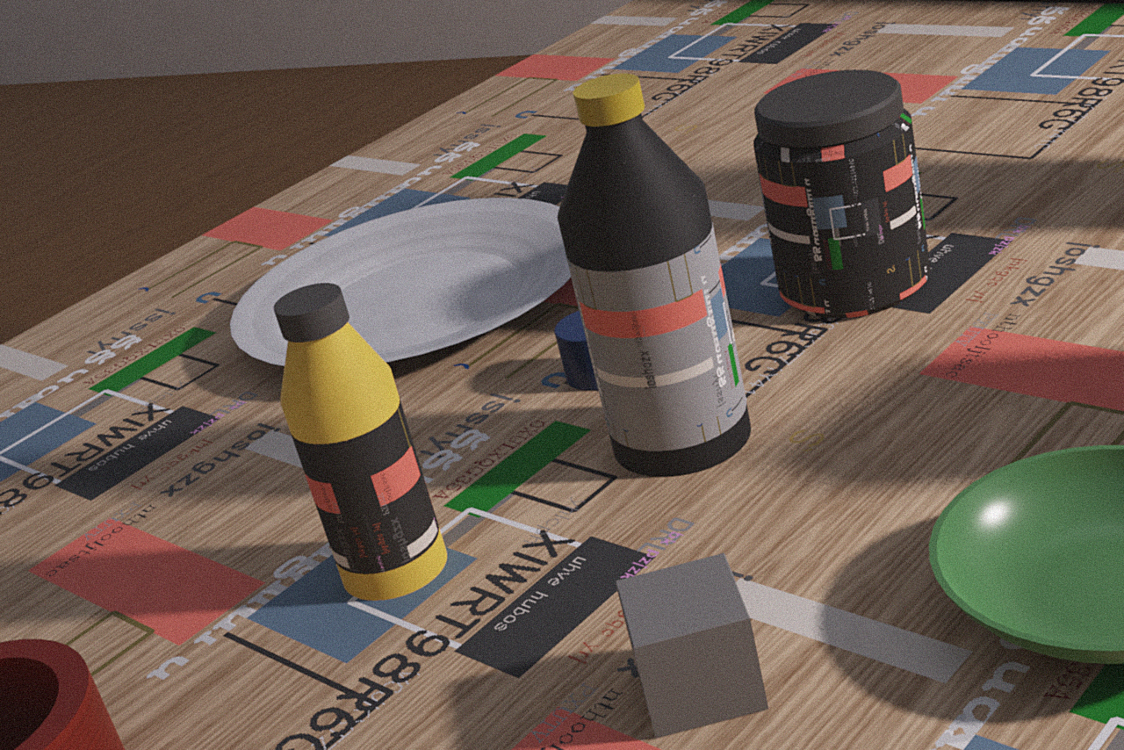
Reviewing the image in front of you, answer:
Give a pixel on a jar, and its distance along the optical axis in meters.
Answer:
(841,193), 0.828 meters

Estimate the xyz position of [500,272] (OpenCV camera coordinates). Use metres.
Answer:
(-0.039, -0.065, 1.016)

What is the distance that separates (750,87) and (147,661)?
698mm

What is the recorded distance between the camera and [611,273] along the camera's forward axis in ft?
2.363

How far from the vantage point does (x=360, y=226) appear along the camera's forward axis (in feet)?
3.597

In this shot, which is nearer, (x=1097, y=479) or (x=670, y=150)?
(x=1097, y=479)

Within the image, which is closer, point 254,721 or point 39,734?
point 39,734

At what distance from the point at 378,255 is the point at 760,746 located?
1.851 ft

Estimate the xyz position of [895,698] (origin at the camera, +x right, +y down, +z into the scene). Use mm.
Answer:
(124, 121, 599)

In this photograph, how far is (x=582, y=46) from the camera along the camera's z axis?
1424mm

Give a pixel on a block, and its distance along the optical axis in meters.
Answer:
[692,645], 0.590 meters

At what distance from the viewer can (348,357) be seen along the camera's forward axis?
2.251 ft

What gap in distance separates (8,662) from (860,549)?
361 millimetres

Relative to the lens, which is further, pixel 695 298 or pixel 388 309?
pixel 388 309

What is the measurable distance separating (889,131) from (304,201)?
543 millimetres

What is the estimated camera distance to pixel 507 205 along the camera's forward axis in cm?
107.4

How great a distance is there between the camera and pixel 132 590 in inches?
30.92

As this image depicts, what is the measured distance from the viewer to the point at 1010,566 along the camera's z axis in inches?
25.31

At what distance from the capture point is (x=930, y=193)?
98.8 centimetres
